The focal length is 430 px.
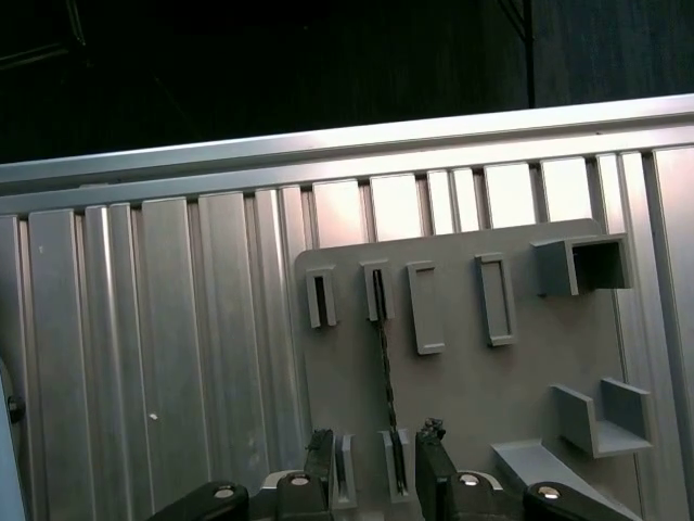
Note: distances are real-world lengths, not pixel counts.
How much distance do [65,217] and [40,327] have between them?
0.253ft

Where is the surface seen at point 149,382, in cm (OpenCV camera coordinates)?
(-13.3, 7.9, 29.0)

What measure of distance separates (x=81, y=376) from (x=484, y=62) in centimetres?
118.8

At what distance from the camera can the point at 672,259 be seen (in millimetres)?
294

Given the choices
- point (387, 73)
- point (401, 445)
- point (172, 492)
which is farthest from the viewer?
point (387, 73)

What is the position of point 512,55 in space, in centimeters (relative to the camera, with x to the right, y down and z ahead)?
(44.8, -56.4, 114.3)

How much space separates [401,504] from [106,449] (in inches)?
7.96

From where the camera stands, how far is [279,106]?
112.5 centimetres

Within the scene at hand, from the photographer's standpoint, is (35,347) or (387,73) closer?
(35,347)

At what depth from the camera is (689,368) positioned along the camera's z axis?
0.953 ft

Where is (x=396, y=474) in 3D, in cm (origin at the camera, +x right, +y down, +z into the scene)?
(3.1, 12.7, 26.1)

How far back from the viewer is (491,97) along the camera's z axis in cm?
113.6

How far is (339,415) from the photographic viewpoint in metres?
0.284

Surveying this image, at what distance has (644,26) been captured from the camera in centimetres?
117.1

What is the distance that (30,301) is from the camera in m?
0.293

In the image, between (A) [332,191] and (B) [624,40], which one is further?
(B) [624,40]

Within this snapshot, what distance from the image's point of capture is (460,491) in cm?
11.0

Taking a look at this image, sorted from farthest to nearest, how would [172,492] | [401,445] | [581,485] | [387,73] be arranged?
[387,73] → [172,492] → [401,445] → [581,485]

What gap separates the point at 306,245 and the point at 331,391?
0.324ft

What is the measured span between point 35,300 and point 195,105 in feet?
3.142

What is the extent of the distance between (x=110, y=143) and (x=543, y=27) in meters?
1.210

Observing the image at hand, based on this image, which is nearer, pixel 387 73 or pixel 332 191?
pixel 332 191

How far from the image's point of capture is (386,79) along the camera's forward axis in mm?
1135
